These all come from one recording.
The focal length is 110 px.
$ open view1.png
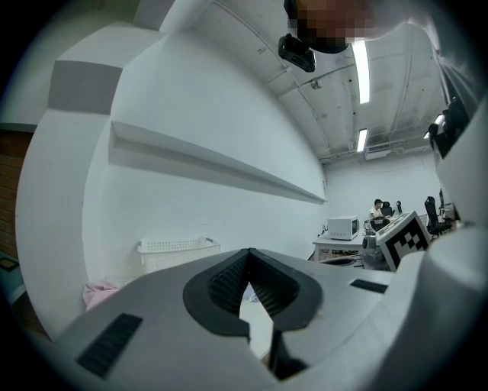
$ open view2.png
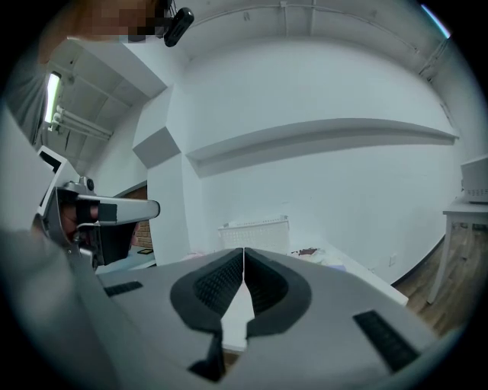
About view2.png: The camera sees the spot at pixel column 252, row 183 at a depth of 0.77 meters.
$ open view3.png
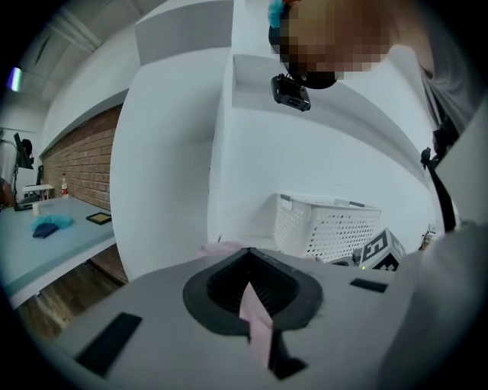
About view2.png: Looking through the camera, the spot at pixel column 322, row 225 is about 0.64 meters away.
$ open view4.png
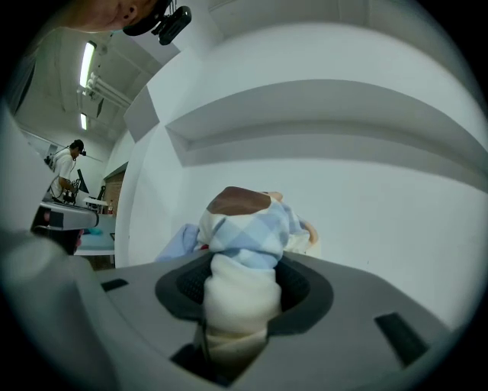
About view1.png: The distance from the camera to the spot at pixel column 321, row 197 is 3.03 meters.
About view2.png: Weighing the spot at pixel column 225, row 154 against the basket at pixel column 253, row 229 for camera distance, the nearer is the basket at pixel column 253, row 229.
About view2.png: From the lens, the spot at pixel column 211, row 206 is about 0.82 meters away.
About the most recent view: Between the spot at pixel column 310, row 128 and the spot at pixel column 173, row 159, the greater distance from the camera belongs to the spot at pixel column 173, row 159.
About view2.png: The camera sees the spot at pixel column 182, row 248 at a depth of 0.63 meters.
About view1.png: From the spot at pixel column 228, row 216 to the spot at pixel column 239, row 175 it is 0.37 meters.
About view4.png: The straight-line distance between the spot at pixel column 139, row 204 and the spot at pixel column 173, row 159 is 0.25 meters.
